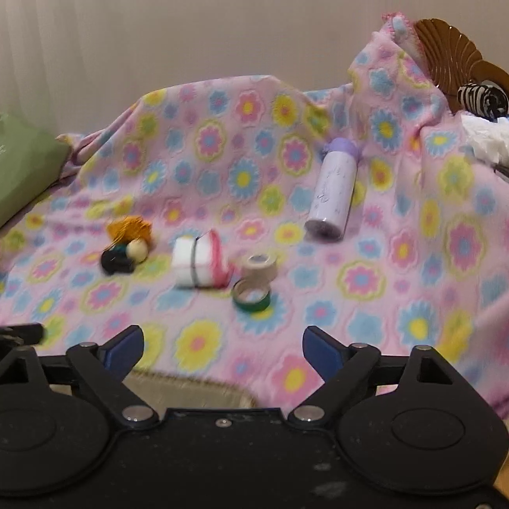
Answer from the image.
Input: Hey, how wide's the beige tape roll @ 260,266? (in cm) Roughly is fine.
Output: About 5 centimeters, judging by the image.
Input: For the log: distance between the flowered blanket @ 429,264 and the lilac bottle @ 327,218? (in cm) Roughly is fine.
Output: They're about 17 centimeters apart.
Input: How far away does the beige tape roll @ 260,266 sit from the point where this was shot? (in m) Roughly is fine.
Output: Around 0.38 meters.
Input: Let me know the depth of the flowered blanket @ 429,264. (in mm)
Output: The flowered blanket @ 429,264 sits about 299 millimeters away.
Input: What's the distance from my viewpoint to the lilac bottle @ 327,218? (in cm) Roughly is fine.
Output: It's 41 centimeters away.
